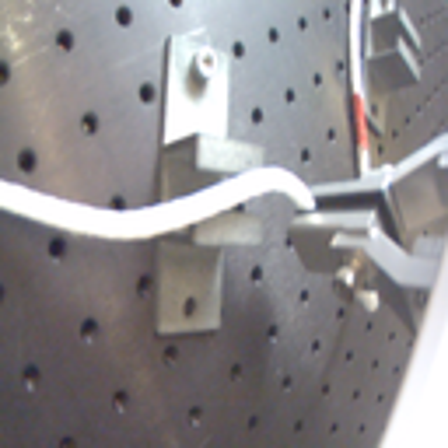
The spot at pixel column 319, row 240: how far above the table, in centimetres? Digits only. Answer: 4.6
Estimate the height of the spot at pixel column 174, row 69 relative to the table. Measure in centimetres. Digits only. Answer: 0.0
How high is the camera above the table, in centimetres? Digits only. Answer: 12.5
